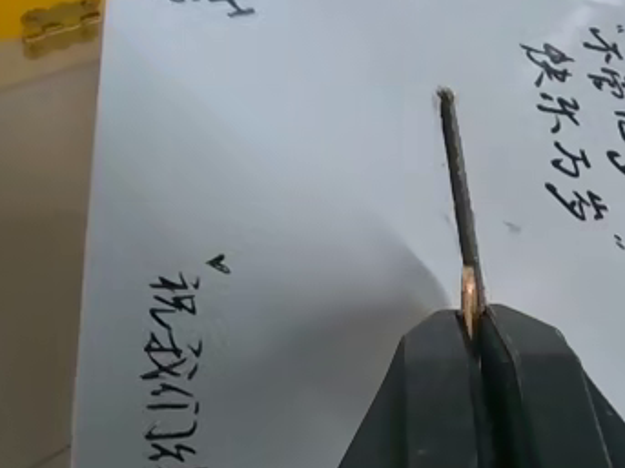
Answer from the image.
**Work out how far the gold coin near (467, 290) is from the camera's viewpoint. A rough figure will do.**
Looks like 116 mm.

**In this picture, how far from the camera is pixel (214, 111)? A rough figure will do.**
About 131 mm.

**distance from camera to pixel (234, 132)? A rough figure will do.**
Looks like 129 mm.

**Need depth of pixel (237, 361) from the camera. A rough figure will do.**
The depth is 108 mm.

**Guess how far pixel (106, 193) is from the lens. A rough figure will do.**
It's roughly 119 mm from the lens.

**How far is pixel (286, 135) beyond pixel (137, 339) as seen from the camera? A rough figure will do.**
Close to 23 mm.

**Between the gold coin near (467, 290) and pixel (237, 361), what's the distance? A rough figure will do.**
39 mm or so.

